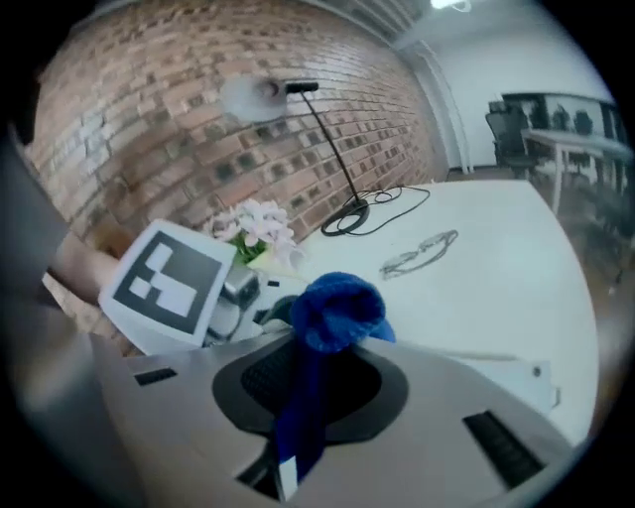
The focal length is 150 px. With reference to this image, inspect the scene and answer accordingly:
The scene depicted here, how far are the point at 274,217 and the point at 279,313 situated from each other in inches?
9.19

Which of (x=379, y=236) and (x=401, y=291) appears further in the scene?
(x=379, y=236)

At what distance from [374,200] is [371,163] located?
1.047ft

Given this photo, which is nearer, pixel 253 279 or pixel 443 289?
pixel 253 279

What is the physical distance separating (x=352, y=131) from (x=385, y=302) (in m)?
0.730

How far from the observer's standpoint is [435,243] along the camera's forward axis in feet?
0.682

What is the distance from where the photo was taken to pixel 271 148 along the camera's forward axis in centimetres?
38.1

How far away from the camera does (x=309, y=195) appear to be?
0.478m

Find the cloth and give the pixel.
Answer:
[337,308]

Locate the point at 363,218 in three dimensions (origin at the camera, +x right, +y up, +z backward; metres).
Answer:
(0.130, 0.092, -0.394)

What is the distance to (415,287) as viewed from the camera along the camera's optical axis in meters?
0.171

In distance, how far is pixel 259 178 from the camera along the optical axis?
1.235 feet

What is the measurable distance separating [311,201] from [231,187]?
249mm

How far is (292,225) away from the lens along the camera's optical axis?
45.6 centimetres

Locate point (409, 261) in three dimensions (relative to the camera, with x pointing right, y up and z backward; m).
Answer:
(0.144, -0.014, -0.208)

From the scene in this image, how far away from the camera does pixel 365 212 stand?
0.413 meters

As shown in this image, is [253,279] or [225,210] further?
[225,210]

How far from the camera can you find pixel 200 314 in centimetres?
7.0
